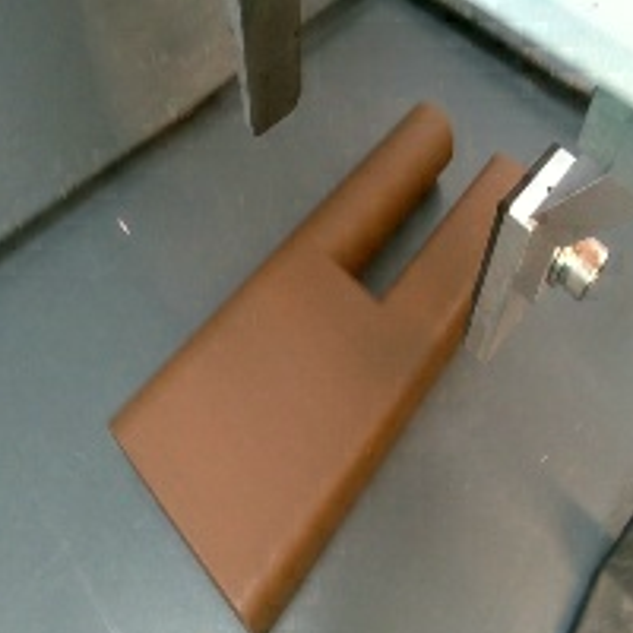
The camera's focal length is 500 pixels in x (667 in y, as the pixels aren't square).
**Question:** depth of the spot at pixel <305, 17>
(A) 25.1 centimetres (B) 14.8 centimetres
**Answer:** A

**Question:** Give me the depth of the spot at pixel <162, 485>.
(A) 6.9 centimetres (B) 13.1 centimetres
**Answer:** B

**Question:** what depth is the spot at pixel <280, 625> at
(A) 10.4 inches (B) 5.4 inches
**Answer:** B

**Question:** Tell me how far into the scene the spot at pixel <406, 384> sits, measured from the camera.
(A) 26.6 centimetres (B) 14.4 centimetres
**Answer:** B

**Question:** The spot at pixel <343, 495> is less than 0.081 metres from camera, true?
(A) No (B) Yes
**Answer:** A

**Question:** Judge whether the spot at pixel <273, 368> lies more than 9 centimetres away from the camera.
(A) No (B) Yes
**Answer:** B

